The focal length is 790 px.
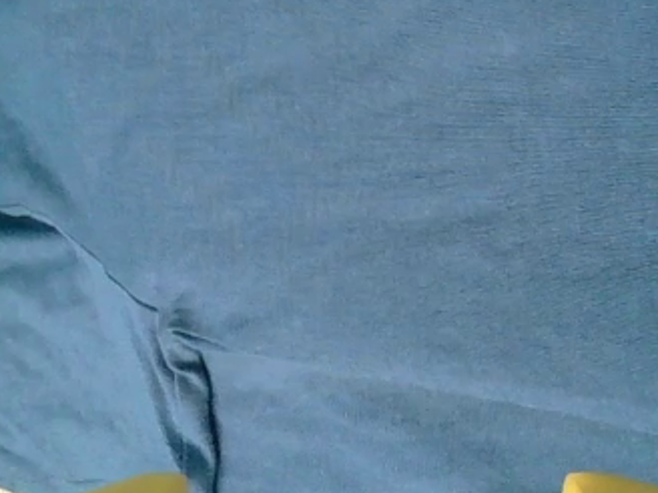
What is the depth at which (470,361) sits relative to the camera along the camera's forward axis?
0.204 metres

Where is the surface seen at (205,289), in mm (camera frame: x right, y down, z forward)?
(-41, 14, 264)

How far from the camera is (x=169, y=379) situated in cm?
28.3

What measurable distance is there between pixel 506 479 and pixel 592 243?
0.069m

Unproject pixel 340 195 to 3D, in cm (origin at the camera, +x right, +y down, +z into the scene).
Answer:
(0.3, -1.5, 22.4)

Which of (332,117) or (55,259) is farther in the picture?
(55,259)

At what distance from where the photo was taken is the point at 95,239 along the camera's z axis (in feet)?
0.962

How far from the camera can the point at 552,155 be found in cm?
17.9

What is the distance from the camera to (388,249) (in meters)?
0.216

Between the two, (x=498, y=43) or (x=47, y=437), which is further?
(x=47, y=437)

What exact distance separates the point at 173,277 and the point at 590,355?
0.482 ft

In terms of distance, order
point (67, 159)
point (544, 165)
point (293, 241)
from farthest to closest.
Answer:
1. point (67, 159)
2. point (293, 241)
3. point (544, 165)

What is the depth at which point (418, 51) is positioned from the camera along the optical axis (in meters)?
0.196

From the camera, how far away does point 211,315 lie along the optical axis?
262 mm

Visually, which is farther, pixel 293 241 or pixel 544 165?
pixel 293 241

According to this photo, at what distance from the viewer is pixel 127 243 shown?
0.283m

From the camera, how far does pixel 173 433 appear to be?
29.1 cm

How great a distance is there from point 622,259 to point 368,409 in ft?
0.302

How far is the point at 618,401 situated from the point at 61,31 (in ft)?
0.707

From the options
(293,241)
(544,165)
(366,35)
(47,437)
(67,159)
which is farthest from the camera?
(47,437)

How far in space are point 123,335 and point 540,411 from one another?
6.46 inches

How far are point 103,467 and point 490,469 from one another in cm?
18.5

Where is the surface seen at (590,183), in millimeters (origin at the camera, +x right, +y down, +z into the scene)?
(59, -14, 174)
